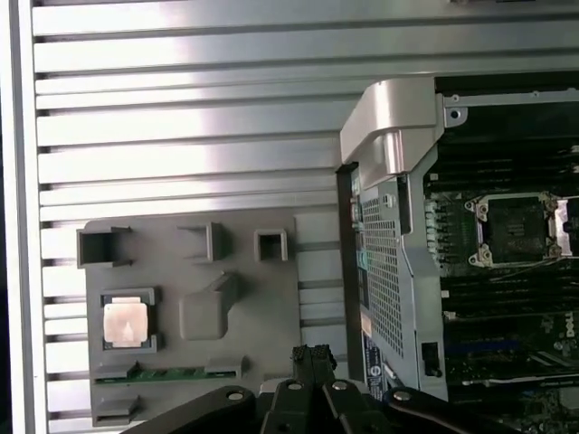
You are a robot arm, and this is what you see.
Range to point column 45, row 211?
Roughly 37.5cm from the viewpoint.
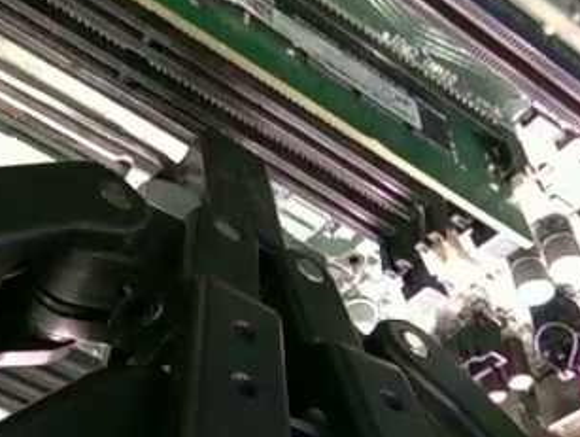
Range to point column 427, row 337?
Roughly 12.9cm from the viewpoint.
